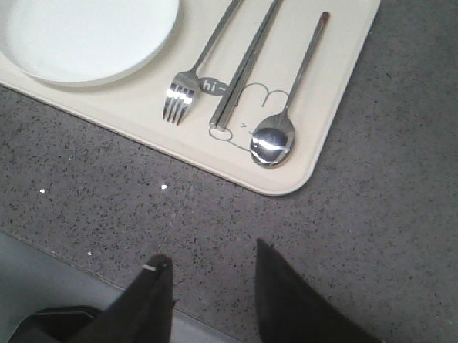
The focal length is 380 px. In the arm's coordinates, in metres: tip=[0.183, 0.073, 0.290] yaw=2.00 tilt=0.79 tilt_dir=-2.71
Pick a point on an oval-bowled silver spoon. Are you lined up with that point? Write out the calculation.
Oval-bowled silver spoon: at (271, 142)
Where the gripper would land if it went straight down: (219, 321)
Gap right in the image ≈ 0.049 m
Gap up in the image ≈ 0.141 m
Image right, in the arm's axes = (cos(yaw), sin(yaw)) = (cos(2.00), sin(2.00)) = (-0.416, 0.909)
Image up, in the arm's axes = (-sin(yaw), cos(yaw)) = (-0.909, -0.416)
Move = gap right × image right + gap up × image up = 0.049 × (-0.416, 0.909) + 0.141 × (-0.909, -0.416) = (-0.149, -0.014) m
Goal = tip + move = (0.183, 0.073) + (-0.149, -0.014) = (0.034, 0.059) m
Length of the move = √((-0.149)² + (-0.014)²) = 0.150 m
Lined up (within 0.02 m)? 0.150 ≥ 0.02, so no
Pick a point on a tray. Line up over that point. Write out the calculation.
Tray: at (126, 105)
Where the gripper would land if it went straight down: (219, 321)
Gap right in the image ≈ -0.080 m
Gap up in the image ≈ 0.187 m
Image right, in the arm's axes = (cos(yaw), sin(yaw)) = (cos(2.00), sin(2.00)) = (-0.416, 0.909)
Image up, in the arm's axes = (-sin(yaw), cos(yaw)) = (-0.909, -0.416)
Move = gap right × image right + gap up × image up = -0.080 × (-0.416, 0.909) + 0.187 × (-0.909, -0.416) = (-0.137, -0.151) m
Goal = tip + move = (0.183, 0.073) + (-0.137, -0.151) = (0.046, -0.078) m
Length of the move = √((-0.137)² + (-0.151)²) = 0.204 m
Lined up to begin with (within 0.02 m)? 0.204 ≥ 0.02, so no
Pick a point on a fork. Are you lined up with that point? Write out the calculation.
Fork: at (184, 88)
Where the gripper would land if it went straight down: (219, 321)
Gap right in the image ≈ -0.026 m
Gap up in the image ≈ 0.200 m
Image right, in the arm's axes = (cos(yaw), sin(yaw)) = (cos(2.00), sin(2.00)) = (-0.416, 0.909)
Image up, in the arm's axes = (-sin(yaw), cos(yaw)) = (-0.909, -0.416)
Move = gap right × image right + gap up × image up = -0.026 × (-0.416, 0.909) + 0.200 × (-0.909, -0.416) = (-0.171, -0.107) m
Goal = tip + move = (0.183, 0.073) + (-0.171, -0.107) = (0.012, -0.034) m
Length of the move = √((-0.171)² + (-0.107)²) = 0.202 m
Lined up (within 0.02 m)? 0.202 ≥ 0.02, so no
